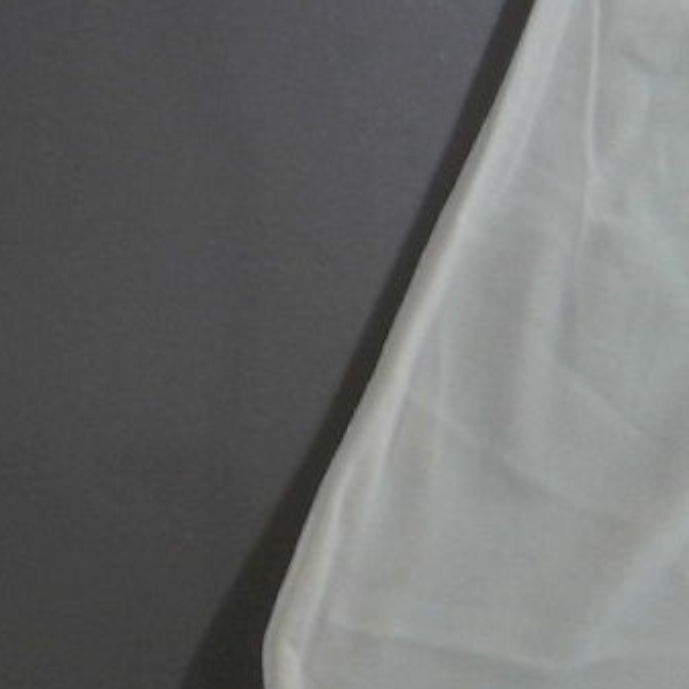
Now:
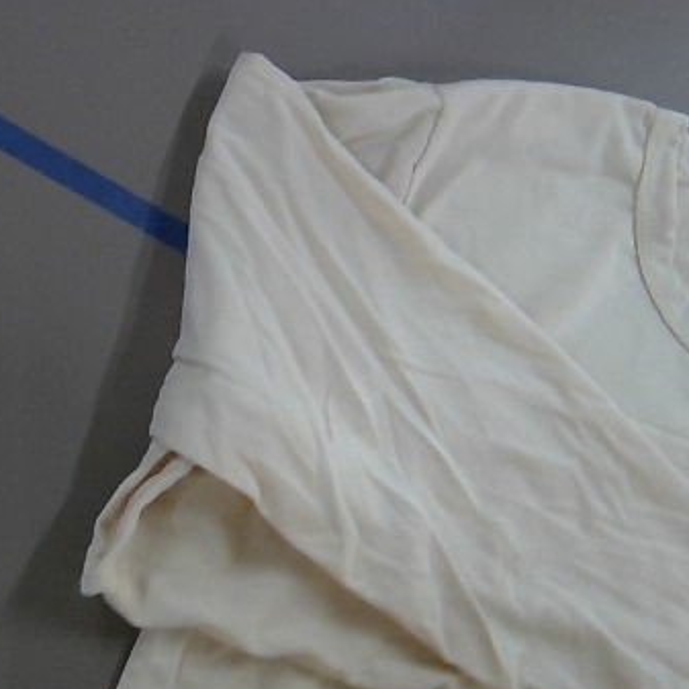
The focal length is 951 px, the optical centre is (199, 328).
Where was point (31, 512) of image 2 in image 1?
out of view
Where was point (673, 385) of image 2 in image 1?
out of view
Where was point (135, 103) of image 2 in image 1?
out of view
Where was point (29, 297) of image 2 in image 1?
out of view
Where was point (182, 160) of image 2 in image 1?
out of view
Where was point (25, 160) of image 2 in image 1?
out of view
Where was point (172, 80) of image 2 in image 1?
out of view
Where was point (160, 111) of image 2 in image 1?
out of view
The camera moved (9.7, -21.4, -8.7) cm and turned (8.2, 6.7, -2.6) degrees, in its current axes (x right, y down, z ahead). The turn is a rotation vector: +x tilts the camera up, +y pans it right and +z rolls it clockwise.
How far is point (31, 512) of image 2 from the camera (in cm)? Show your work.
In image 1: out of view, so can't triangulate
Depth ≈ 29.5 cm
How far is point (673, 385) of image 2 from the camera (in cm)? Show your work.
In image 1: out of view, so can't triangulate
Depth ≈ 39.5 cm
